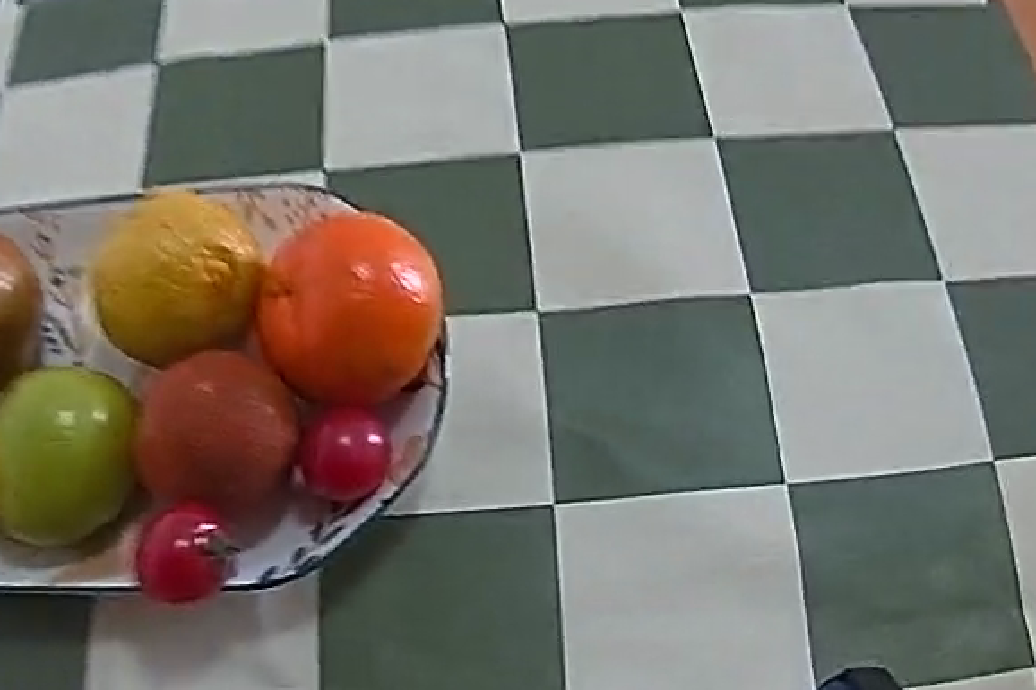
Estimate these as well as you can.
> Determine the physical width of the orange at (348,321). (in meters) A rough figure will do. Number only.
0.06
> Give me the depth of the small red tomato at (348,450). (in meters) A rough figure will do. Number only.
0.35
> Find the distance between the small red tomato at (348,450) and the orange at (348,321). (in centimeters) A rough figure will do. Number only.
4
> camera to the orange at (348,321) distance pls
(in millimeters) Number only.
346
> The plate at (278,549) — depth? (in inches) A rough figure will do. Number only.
14
